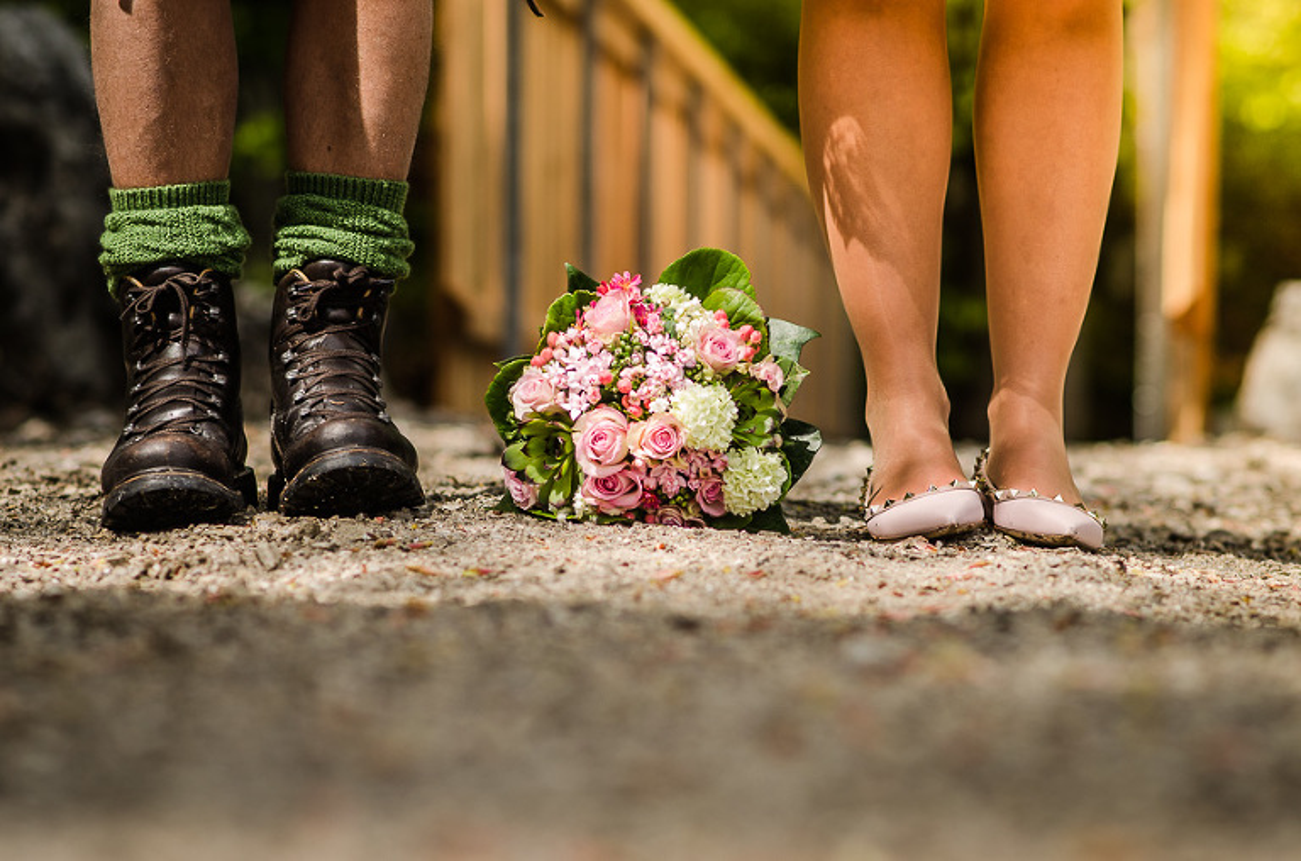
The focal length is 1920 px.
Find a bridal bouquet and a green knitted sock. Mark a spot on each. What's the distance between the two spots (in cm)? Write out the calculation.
Bridal bouquet: at (656, 402), depth ~ 139.7 cm
Green knitted sock: at (171, 229), depth ~ 136.4 cm
Difference in the image plane ~ 36.6 cm
Depth difference = 139.7 - 136.4 = 3.3 cm
Distance = sqrt(difference in the image plane**2 + depth difference**2) = sqrt(36.6**2 + 3.3**2) = 36.7 cm
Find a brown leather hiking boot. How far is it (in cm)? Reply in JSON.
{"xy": [177, 404], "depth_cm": 136.7}
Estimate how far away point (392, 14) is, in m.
1.402
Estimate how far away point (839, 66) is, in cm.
142.7
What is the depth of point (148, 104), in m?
1.354
